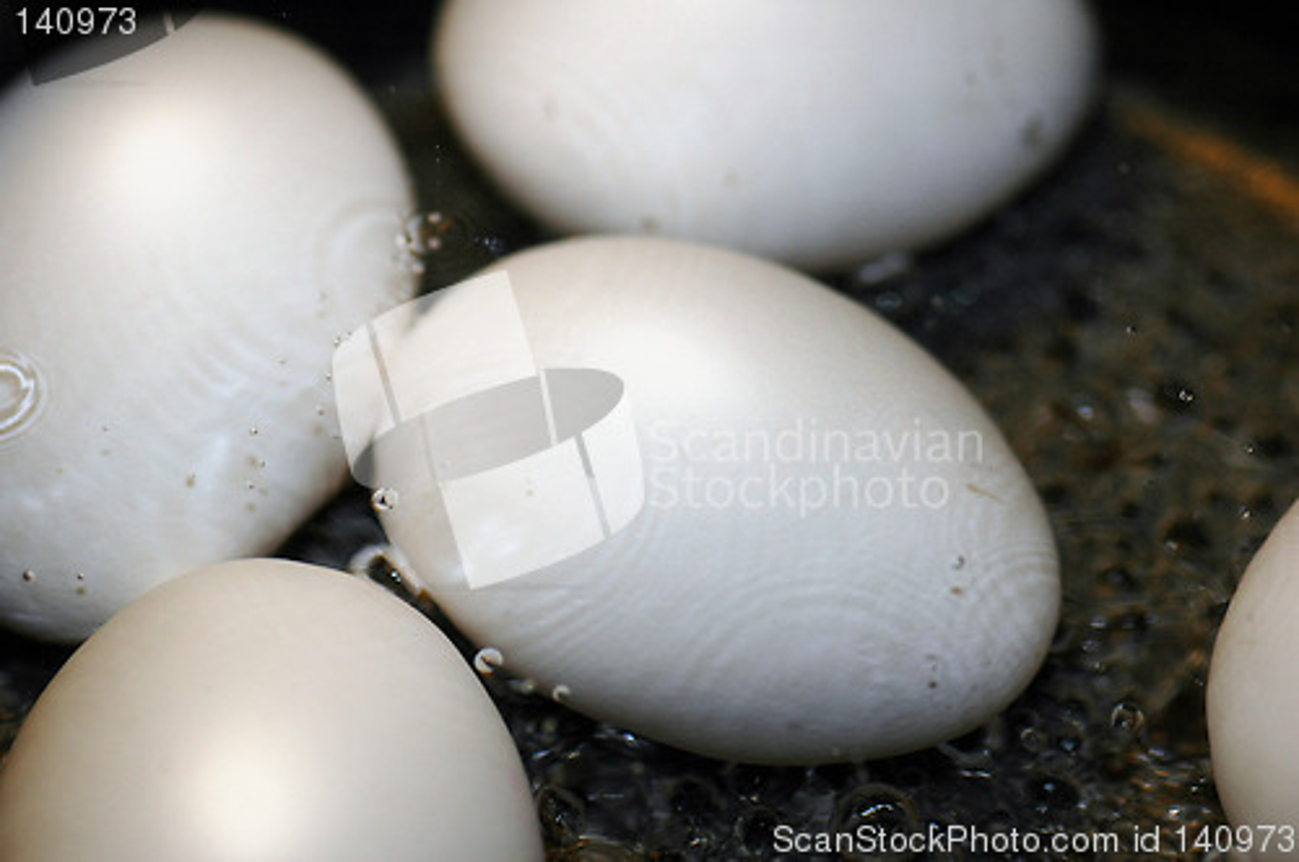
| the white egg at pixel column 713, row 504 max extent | 5.6 cm. |
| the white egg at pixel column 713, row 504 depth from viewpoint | 15.1 cm. |
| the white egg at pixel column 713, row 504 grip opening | 3.8 cm. |
